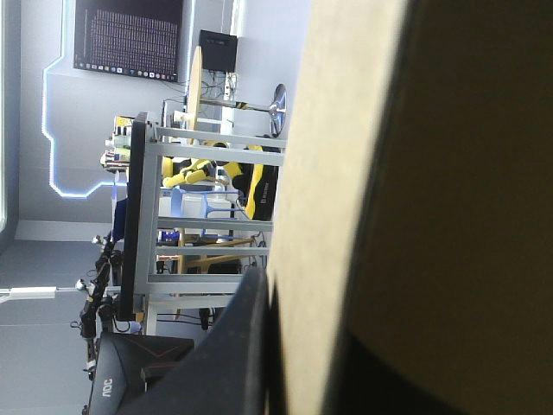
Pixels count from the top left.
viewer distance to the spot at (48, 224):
6.48 meters
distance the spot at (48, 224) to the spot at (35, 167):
0.88 meters
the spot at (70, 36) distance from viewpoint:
5.86 meters
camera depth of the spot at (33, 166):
6.24 meters
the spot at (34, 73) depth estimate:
5.90 meters
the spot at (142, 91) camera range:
6.27 meters
